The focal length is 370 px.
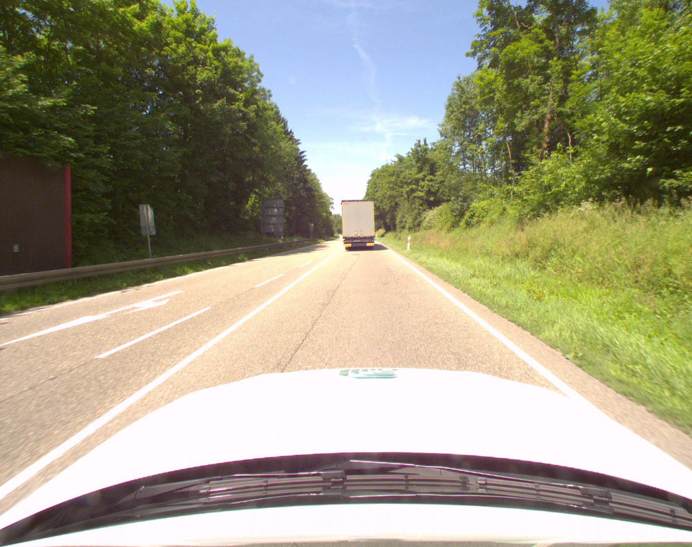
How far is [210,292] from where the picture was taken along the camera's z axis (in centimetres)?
1004

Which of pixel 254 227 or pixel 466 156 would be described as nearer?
pixel 466 156

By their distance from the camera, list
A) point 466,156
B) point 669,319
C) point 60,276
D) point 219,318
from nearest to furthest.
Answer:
point 669,319
point 219,318
point 60,276
point 466,156

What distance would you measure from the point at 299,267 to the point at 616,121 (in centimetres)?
1231

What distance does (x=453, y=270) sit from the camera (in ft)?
40.5

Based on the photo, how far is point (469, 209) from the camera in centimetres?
2263

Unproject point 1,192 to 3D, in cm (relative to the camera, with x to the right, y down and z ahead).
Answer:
(-958, -228, 1053)

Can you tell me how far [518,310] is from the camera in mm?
6316

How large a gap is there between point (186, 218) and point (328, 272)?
1691 cm

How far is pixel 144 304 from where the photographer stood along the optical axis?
28.7ft

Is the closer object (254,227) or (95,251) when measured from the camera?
(95,251)

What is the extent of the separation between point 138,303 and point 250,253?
21.4 meters

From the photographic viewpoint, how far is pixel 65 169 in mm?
12511

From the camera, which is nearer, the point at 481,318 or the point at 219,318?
the point at 481,318

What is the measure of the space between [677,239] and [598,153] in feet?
17.8

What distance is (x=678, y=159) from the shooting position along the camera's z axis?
8099mm

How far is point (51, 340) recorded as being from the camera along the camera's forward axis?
598cm

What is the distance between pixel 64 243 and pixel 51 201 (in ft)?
4.64

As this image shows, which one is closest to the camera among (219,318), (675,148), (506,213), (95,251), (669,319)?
(669,319)

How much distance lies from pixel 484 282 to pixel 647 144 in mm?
5024

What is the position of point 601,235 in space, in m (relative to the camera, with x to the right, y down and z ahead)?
(5.74, -0.84, 7.87)

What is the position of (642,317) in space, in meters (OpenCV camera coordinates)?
(4.58, 0.66, 5.53)

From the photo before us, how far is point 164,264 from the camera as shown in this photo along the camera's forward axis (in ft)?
49.7
